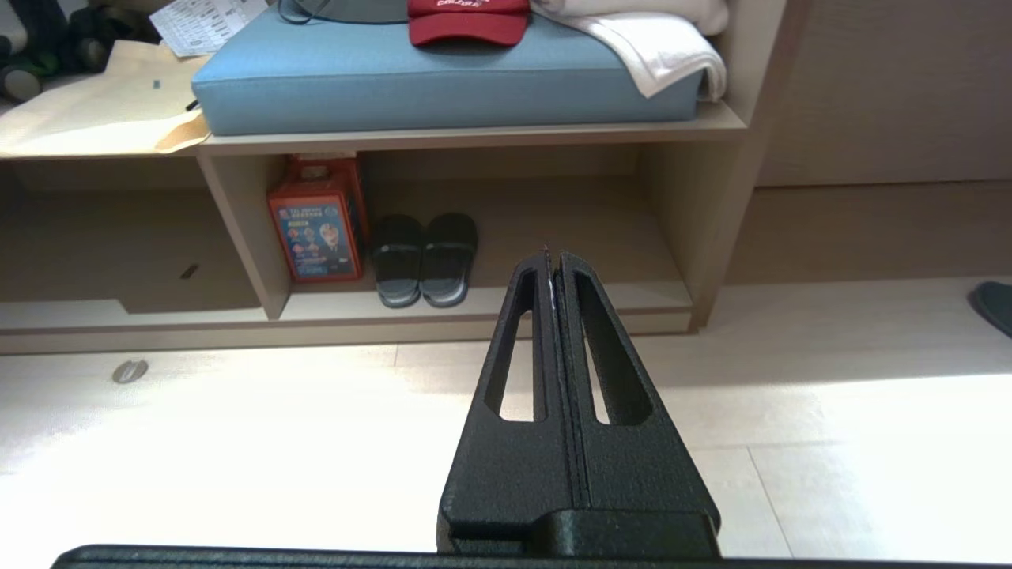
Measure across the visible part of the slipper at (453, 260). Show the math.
Real span ≈ 10.0 cm
Edge pixels: (422, 256), (472, 263)
Span in pixels = √((472 − 422)² + (263 − 256)²) = 50 px
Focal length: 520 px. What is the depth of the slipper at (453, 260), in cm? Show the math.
Depth = focal length × real span ÷ span in pixels = 520 × 10.0 ÷ 50 = 104.0 cm
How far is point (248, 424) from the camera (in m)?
0.873
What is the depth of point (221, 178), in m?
0.767
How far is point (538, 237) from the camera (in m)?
1.130
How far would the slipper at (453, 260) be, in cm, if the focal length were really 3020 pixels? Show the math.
Depth = focal length × real span ÷ span in pixels = 3020 × 10.0 ÷ 50 = 604.0 cm
